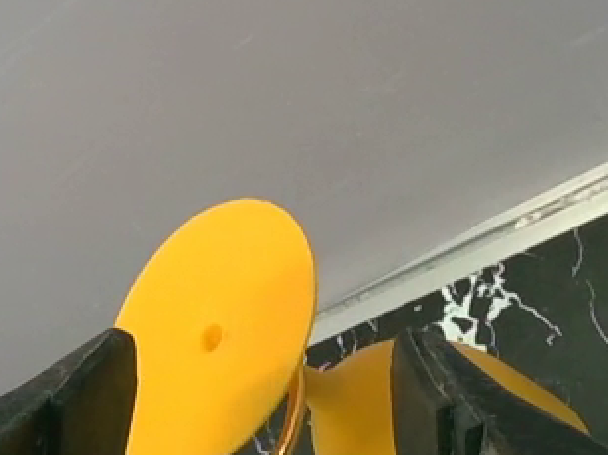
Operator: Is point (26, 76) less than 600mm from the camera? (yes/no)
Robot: Yes
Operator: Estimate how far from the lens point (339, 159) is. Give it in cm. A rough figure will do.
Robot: Depth: 48cm.
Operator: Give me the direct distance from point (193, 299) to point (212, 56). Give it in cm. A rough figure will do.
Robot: Looks like 21cm.
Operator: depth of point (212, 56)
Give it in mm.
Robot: Roughly 389mm.
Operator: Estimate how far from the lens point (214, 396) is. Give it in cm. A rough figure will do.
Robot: The depth is 19cm.
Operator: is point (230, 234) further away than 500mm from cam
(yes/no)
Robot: No
